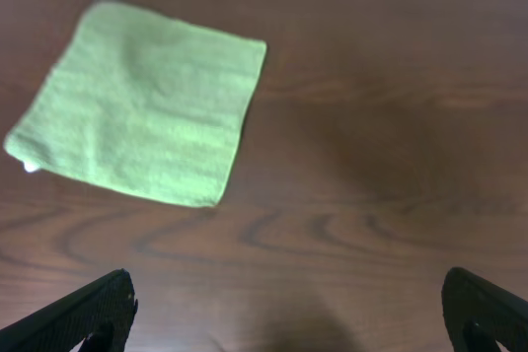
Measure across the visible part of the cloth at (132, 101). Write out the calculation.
True size ≈ 30.5 cm
Opposite edges: (46, 78), (240, 131)
Apparent size = √((240 - 46)² + (131 - 78)²) = 201 px
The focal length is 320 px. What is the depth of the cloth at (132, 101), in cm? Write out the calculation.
Distance from the camera = focal length × true size / apparent size = 320 × 30.5 / 201 = 48.6 cm
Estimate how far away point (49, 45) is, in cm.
49.7
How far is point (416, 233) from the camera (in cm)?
44.2
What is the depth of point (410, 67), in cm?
53.4
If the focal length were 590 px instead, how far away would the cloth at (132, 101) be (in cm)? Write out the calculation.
Distance from the camera = focal length × true size / apparent size = 590 × 30.5 / 201 = 89.5 cm
